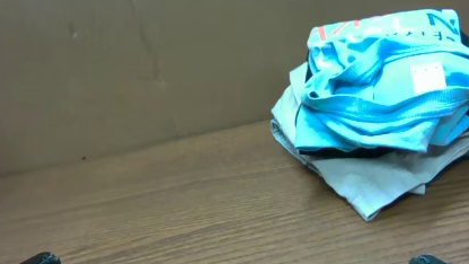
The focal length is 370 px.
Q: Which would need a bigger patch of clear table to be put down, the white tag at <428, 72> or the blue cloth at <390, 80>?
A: the blue cloth
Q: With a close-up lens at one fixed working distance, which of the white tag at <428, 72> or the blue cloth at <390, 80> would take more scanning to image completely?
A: the blue cloth
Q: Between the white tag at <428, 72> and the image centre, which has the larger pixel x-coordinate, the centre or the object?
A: the object
